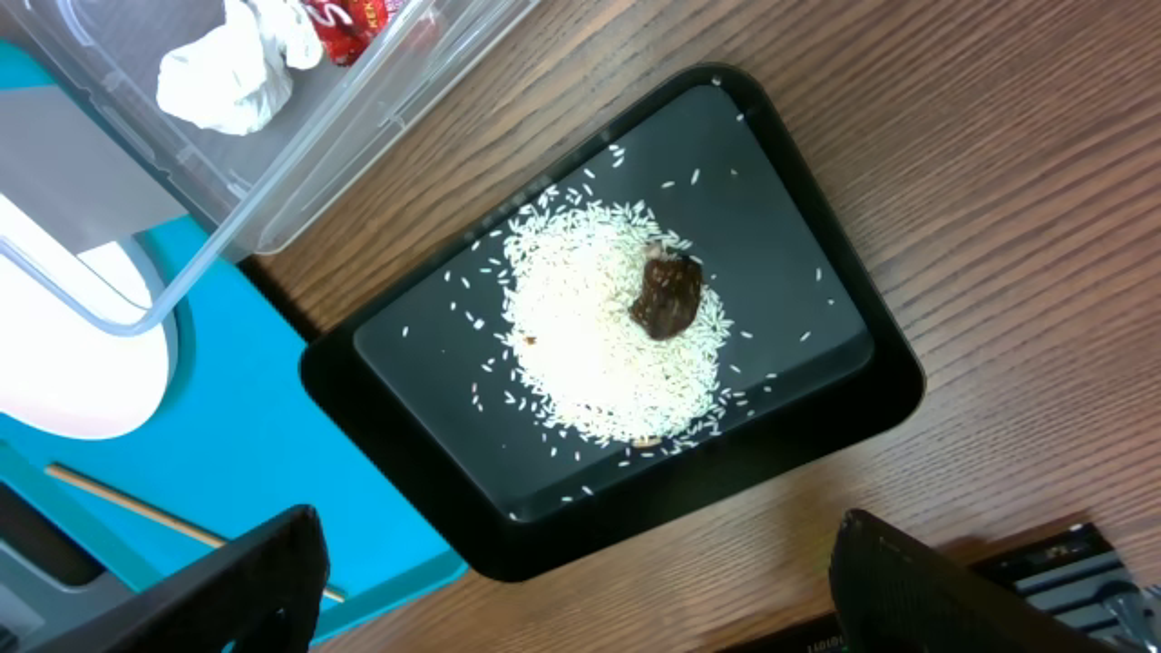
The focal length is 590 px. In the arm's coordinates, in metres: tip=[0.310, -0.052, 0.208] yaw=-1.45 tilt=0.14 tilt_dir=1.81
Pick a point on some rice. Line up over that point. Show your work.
Rice: pixel (619, 383)
Spot straight below the gripper: (640, 208)
Offset right in the picture: about -0.007 m
Offset up in the picture: about -0.100 m
Picture right, in the arm's axes = (cos(yaw), sin(yaw)) = (cos(-1.45), sin(-1.45)) = (0.121, -0.993)
Picture up, in the arm's axes = (-sin(yaw), cos(yaw)) = (0.993, 0.121)
Move = offset right * picture right + offset up * picture up = -0.007 * (0.121, -0.993) + (-0.100) * (0.993, 0.121) = (-0.100, -0.005) m
Goal = tip + move = (0.310, -0.052) + (-0.100, -0.005) = (0.210, -0.057) m
Length of the move = sqrt((-0.100)^2 + (-0.005)^2) = 0.100 m
Lined up before moving (within 0.02 m)? 0.100 >= 0.02, so no
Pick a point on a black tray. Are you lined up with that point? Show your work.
Black tray: pixel (497, 492)
Spot straight below the gripper: (640, 208)
Offset right in the picture: about -0.084 m
Offset up in the picture: about -0.190 m
Picture right, in the arm's axes = (cos(yaw), sin(yaw)) = (cos(-1.45), sin(-1.45)) = (0.121, -0.993)
Picture up, in the arm's axes = (-sin(yaw), cos(yaw)) = (0.993, 0.121)
Move = offset right * picture right + offset up * picture up = -0.084 * (0.121, -0.993) + (-0.190) * (0.993, 0.121) = (-0.199, 0.060) m
Goal = tip + move = (0.310, -0.052) + (-0.199, 0.060) = (0.111, 0.008) m
Length of the move = sqrt((-0.199)^2 + 0.060^2) = 0.208 m
Lined up (within 0.02 m)? 0.208 >= 0.02, so no
